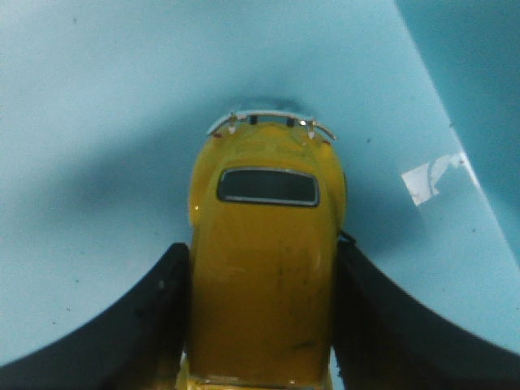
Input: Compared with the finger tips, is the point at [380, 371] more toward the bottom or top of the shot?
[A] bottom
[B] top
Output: [A] bottom
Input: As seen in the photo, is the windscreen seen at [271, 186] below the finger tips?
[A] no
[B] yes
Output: [A] no
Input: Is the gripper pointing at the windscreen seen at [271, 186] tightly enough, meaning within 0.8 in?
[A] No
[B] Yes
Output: [A] No
